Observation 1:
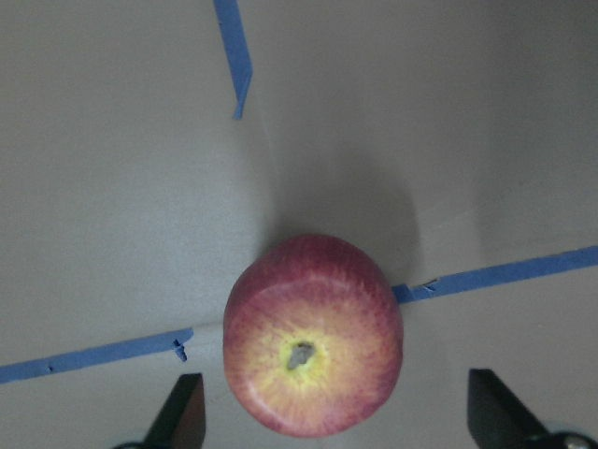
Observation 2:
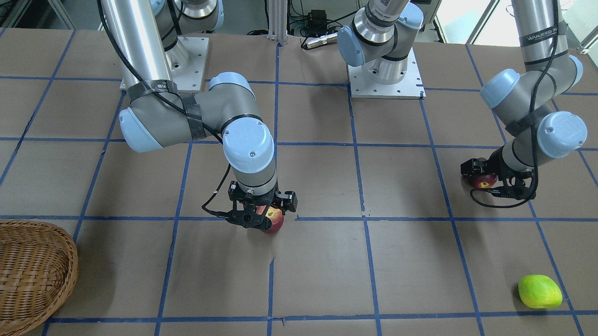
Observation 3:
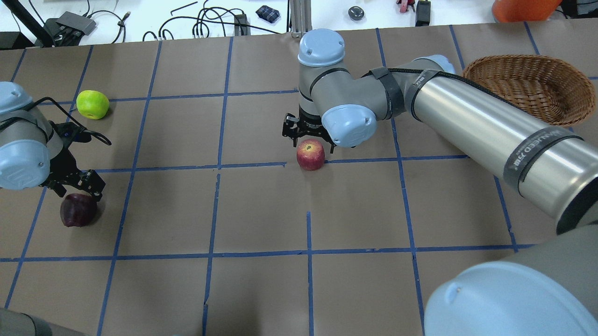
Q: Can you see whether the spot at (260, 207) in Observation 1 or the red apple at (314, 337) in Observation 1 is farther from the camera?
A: the spot at (260, 207) in Observation 1
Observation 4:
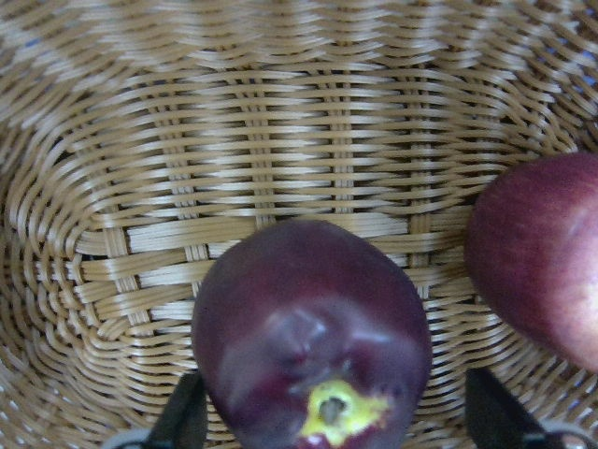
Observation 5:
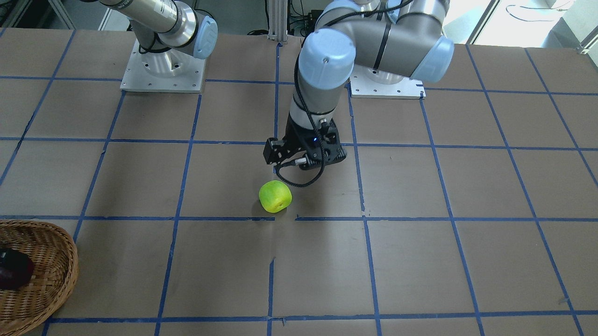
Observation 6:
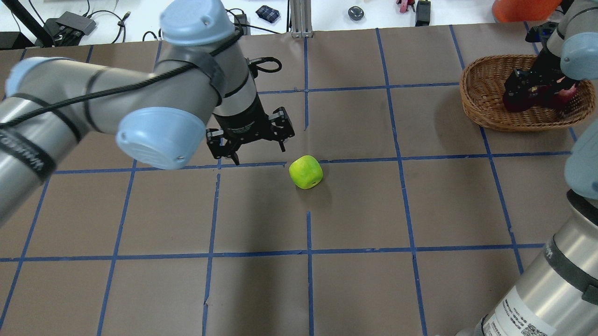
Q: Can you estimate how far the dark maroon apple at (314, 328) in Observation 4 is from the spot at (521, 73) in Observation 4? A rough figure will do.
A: ~15 cm
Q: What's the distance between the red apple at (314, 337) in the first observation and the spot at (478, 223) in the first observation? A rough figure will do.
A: ~10 cm
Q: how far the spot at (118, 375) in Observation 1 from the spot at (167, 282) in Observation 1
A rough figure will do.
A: ~6 cm
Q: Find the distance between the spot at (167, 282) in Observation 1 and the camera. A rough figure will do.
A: ~22 cm
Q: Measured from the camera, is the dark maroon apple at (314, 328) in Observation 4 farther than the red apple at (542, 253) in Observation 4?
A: no
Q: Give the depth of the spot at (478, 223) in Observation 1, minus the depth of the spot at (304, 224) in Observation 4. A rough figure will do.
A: 5 cm
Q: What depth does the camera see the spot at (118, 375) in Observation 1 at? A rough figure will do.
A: ~23 cm
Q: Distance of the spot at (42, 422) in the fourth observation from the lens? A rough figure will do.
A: ~18 cm
